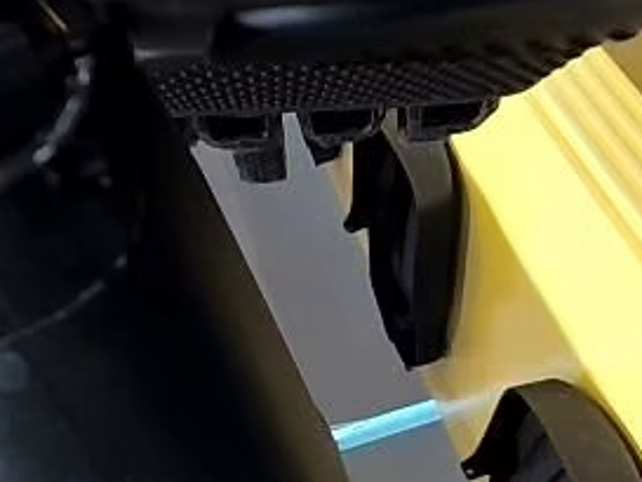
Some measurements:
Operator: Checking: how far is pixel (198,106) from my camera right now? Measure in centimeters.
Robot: 8.4 centimeters.
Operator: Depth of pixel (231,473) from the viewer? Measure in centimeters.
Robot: 6.4 centimeters.
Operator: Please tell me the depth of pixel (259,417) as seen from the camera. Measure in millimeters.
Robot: 66 millimeters.
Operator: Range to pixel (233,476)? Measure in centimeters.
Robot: 6.4 centimeters.
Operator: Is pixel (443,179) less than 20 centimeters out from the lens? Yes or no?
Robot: No.
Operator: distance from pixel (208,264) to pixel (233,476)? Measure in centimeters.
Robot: 2.0 centimeters.
